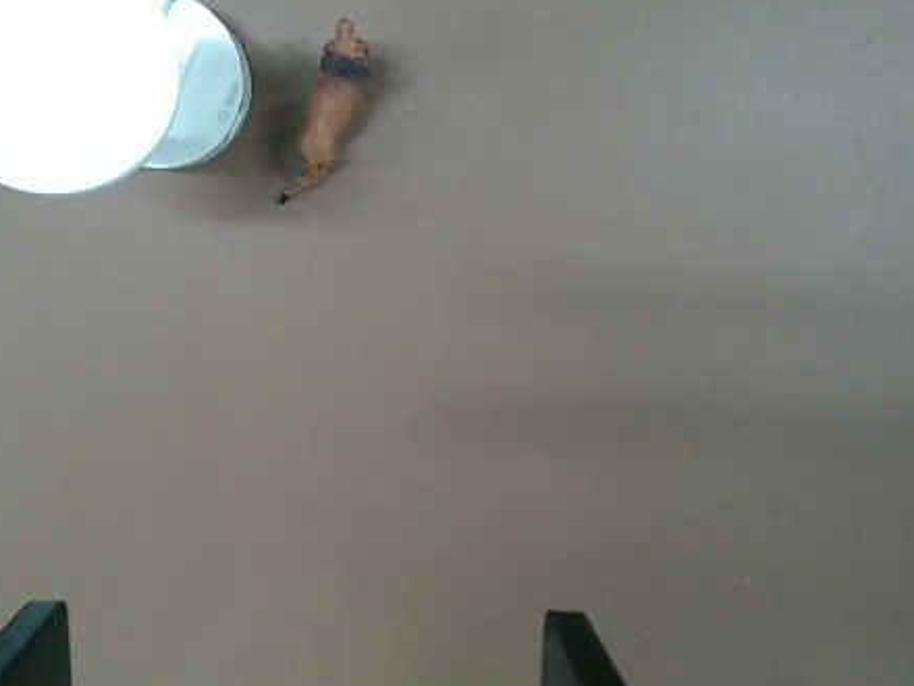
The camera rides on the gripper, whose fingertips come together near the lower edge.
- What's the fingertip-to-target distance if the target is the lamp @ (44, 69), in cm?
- around 30.6 centimetres
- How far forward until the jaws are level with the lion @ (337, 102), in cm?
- around 37.9 centimetres
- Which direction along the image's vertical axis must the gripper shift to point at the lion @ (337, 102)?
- up
